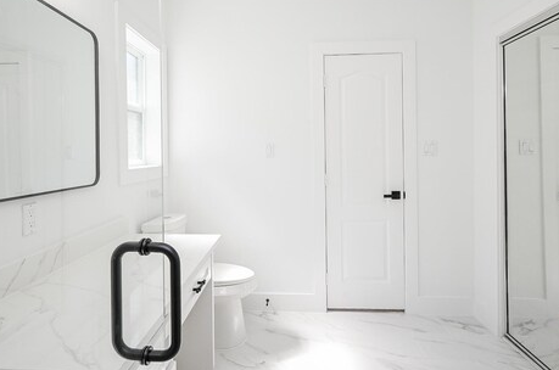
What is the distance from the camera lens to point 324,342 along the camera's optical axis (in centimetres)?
247

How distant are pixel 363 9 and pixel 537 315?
2.17 meters

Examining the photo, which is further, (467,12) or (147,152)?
(467,12)

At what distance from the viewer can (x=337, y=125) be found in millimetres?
2841

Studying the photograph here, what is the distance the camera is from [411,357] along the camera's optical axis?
7.60 feet

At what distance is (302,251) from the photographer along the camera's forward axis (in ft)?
9.56

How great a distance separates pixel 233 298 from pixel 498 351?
157 cm

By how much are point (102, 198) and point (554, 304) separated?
2.25 metres

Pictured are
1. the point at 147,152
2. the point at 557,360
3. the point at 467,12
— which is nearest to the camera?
the point at 147,152

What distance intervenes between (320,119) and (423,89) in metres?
0.75

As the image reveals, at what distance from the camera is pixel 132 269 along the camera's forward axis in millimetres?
580

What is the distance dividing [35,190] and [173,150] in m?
2.60

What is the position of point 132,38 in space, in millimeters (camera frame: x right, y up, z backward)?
(-230, 229, -586)

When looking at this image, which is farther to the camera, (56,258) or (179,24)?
(179,24)

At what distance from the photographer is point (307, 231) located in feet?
9.51

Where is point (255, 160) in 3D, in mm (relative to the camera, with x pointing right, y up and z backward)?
(-183, 187, -2871)

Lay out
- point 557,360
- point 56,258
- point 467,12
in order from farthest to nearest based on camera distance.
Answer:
point 467,12, point 557,360, point 56,258

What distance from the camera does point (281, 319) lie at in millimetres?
2784

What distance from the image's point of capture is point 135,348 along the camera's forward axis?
0.55 meters

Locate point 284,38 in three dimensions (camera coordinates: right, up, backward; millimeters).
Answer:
(32, 1068, -2798)

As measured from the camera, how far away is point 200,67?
281cm

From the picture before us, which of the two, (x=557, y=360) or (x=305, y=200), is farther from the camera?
(x=305, y=200)

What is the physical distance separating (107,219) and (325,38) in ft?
8.59
